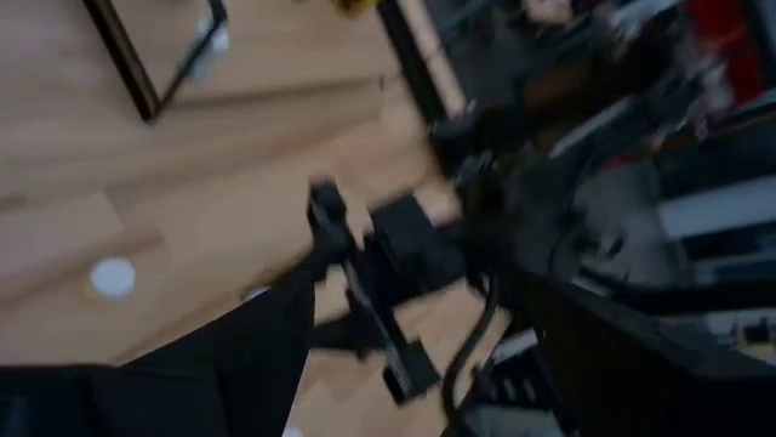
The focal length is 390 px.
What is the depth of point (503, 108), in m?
0.659
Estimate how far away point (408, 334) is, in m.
0.576
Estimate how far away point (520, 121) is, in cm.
63.8
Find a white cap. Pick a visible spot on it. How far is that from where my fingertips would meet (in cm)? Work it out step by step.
Where the fingertips would meet: pixel (427, 291), depth ≈ 11.0 cm
White cap: pixel (112, 277), depth ≈ 28.2 cm
Ahead = object depth - fingertip depth = 28.2 - 11.0 = 17.2 cm
Right of the fingertips ≈ -21.2 cm
Down from the fingertips ≈ 2.1 cm
Total distance = sqrt(ahead^2 + right^2 + down^2) = sqrt(17.2^2 + (-21.2)^2 + 2.1^2) = 27.4 cm
